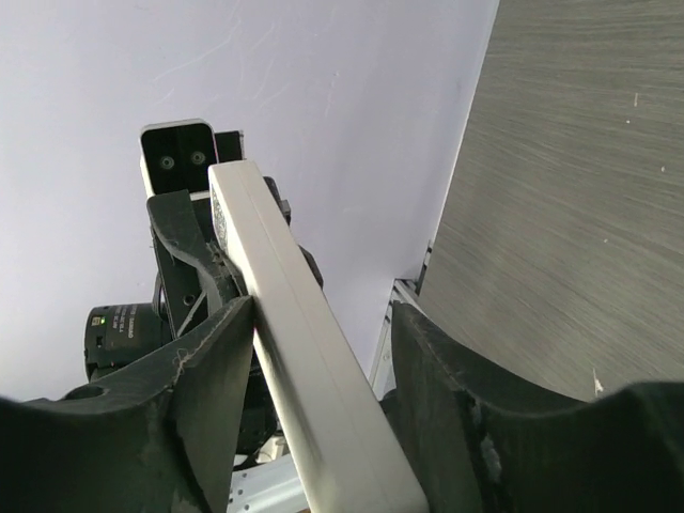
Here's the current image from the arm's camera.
I want the one farther from the camera, pixel column 292, row 312 or pixel column 579, row 83. -> pixel column 579, row 83
Estimate the distance from the camera to pixel column 342, row 378. Say it as you would aloud. -> one hundred twenty-two millimetres
Which is the more faraway one, pixel column 266, row 70 or pixel column 586, row 25? -> pixel column 266, row 70
